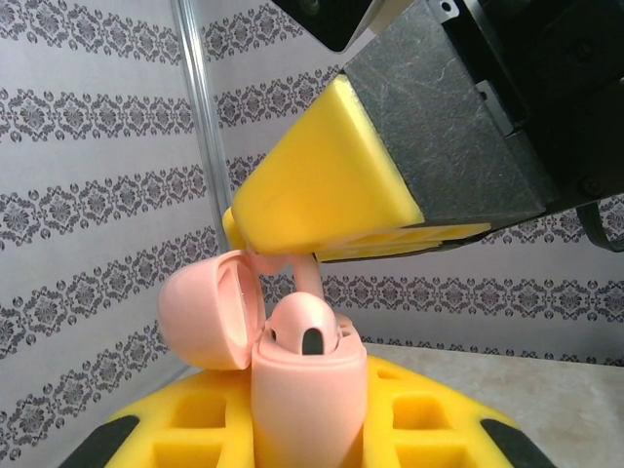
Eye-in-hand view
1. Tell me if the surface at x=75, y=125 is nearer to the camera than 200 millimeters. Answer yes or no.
no
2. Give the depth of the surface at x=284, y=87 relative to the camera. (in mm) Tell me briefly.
It's about 732 millimeters away.
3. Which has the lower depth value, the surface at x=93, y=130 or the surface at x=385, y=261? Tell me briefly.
the surface at x=93, y=130
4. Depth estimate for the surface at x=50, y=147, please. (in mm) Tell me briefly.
I'd say 549 millimeters.
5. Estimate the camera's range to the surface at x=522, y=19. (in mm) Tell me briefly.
99 millimeters.
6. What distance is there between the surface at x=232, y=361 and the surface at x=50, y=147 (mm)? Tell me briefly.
Around 616 millimeters.
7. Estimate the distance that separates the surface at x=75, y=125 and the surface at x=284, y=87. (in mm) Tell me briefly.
364 millimeters
